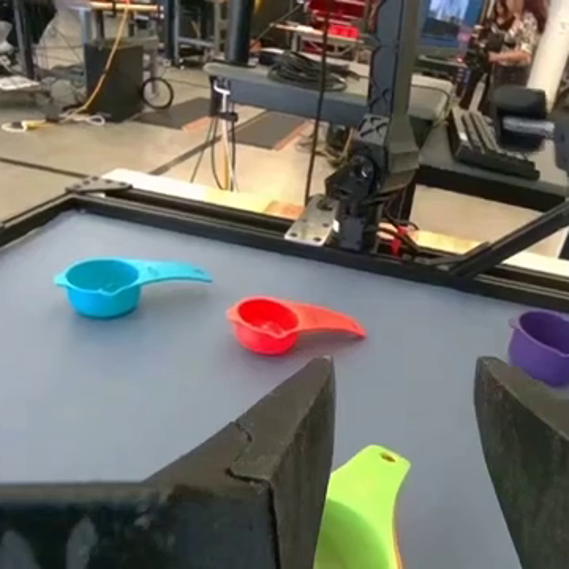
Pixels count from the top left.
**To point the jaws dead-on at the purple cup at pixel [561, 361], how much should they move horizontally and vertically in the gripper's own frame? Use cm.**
right: 17.2 cm, then down: 16.4 cm

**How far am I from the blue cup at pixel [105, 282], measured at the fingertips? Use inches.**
about 17.4 in

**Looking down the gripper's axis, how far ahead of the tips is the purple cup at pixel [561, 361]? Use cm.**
about 31.8 cm

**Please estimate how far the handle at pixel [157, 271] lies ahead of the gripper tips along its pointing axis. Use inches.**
about 14.4 in

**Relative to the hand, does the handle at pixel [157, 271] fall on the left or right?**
left

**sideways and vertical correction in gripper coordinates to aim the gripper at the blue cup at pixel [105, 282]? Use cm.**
left: 24.9 cm, then down: 10.1 cm

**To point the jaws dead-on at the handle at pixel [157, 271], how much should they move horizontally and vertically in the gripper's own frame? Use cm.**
left: 20.5 cm, then down: 9.4 cm

